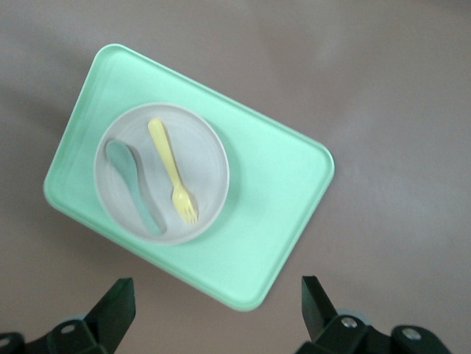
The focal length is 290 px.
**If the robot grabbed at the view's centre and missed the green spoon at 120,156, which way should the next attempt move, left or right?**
left

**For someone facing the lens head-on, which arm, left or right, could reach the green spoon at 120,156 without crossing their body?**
right

